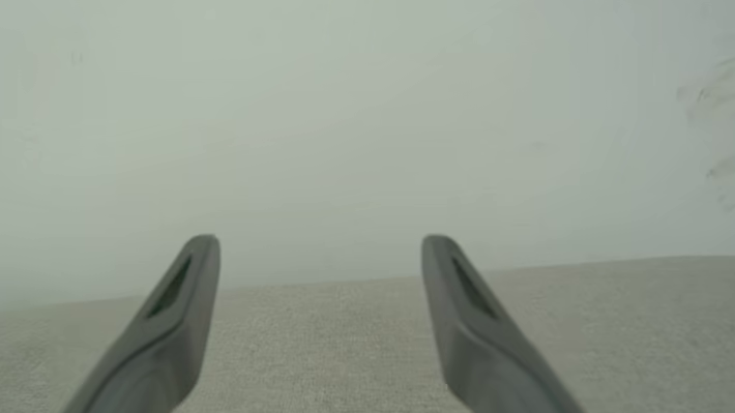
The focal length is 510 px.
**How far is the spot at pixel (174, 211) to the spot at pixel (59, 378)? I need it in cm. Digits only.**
31.6

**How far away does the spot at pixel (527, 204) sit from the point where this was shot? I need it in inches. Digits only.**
25.4

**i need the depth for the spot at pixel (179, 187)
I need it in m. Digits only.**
0.650

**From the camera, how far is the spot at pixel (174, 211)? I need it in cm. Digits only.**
66.2

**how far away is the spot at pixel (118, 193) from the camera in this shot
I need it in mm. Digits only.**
655

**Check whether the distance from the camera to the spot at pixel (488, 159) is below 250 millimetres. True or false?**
False.

